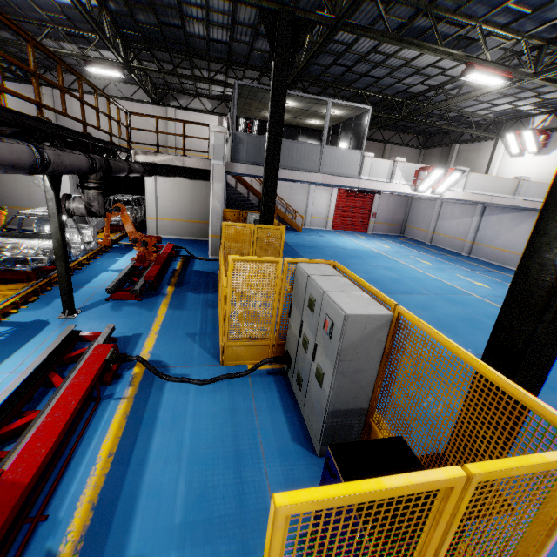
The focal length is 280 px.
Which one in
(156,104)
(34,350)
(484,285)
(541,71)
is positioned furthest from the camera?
(156,104)

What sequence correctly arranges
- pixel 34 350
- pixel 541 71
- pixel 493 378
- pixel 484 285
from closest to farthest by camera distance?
pixel 493 378, pixel 34 350, pixel 541 71, pixel 484 285

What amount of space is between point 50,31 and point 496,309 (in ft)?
72.3

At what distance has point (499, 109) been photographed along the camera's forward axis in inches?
655

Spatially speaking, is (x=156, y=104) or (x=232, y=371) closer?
(x=232, y=371)

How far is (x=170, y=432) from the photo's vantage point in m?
3.97

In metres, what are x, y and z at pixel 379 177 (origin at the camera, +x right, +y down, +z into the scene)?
(4.91, -4.96, 13.62)

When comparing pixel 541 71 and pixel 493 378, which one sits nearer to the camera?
pixel 493 378

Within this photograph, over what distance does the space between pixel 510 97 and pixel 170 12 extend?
17.0 metres

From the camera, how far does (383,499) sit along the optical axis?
7.25 feet

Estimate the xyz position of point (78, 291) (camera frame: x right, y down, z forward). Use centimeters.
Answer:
(-571, 39, 796)

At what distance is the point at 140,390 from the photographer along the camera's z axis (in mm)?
4672

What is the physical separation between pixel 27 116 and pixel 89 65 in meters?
11.5

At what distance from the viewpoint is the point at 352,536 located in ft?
7.09

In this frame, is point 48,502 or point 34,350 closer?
point 48,502

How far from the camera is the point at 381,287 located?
1136cm

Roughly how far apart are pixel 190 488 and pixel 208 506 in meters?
0.31

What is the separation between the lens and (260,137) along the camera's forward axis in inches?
465

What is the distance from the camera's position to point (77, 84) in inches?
750

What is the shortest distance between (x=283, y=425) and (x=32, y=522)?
2.97 meters

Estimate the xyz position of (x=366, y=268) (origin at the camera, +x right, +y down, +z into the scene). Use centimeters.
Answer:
(446, -51, 1406)

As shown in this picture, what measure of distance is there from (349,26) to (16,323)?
460 inches

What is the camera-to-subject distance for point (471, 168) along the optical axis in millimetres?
20875
